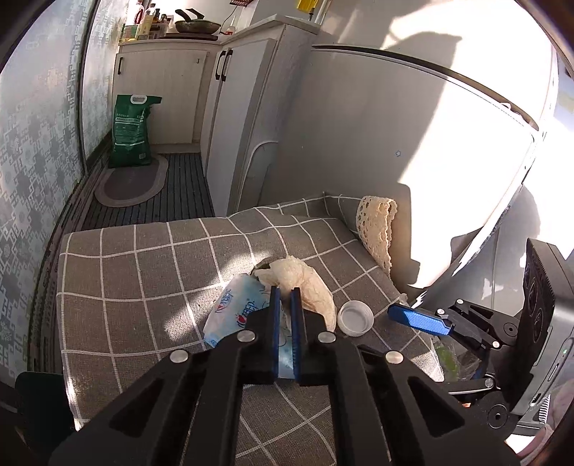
> From the camera's point of view, how much farther is the white fridge at column 394, row 143 than the white bottle cap at column 354, row 317?
2.9 centimetres
> From the camera's point of view, how much farther is the green bag at column 131, row 132 than the blue plastic wrapper at column 236, row 308?
74.5 centimetres
> From the camera's point of view, how much farther is the oval mat at column 131, row 182 than the grey checked tablecloth at column 143, row 286?
74.4 centimetres
